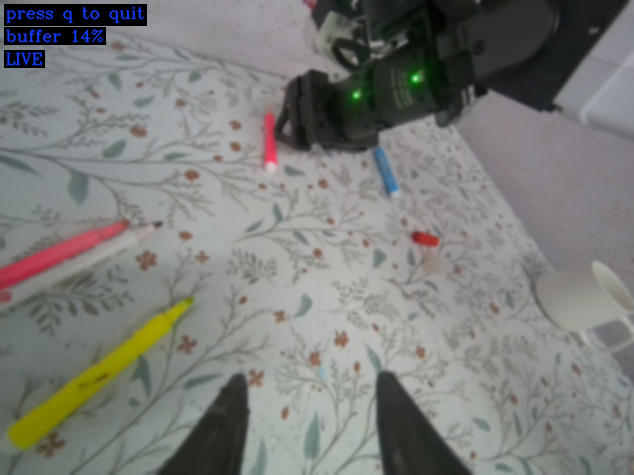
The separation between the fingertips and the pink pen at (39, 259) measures 227 mm.
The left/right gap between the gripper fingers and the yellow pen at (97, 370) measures 144 mm left.
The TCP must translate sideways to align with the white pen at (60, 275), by 186 mm left.
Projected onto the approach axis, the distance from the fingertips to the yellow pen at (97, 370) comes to 61 mm.
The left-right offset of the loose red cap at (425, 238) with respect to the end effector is 168 mm right.
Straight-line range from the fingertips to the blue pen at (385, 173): 402 mm.
